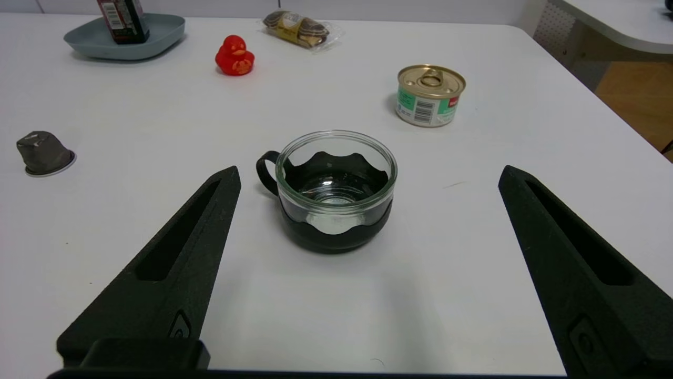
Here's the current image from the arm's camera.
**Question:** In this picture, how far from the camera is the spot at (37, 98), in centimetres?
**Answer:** 37 cm

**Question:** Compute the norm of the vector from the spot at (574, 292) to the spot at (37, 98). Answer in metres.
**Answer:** 0.50 m

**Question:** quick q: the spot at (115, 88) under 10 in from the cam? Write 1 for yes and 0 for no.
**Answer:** 0

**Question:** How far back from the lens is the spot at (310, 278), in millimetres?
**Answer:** 212 mm

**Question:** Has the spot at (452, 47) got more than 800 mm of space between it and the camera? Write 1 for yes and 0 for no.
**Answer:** 0

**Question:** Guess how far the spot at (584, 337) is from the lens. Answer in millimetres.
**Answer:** 73 mm

